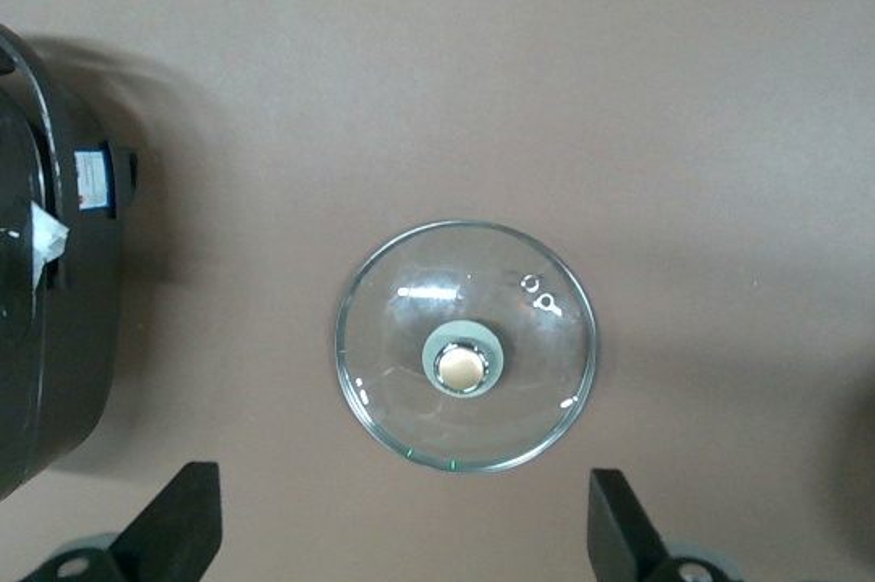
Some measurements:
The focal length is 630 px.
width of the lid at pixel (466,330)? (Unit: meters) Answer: 0.238 m
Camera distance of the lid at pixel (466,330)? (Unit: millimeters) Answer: 541 mm
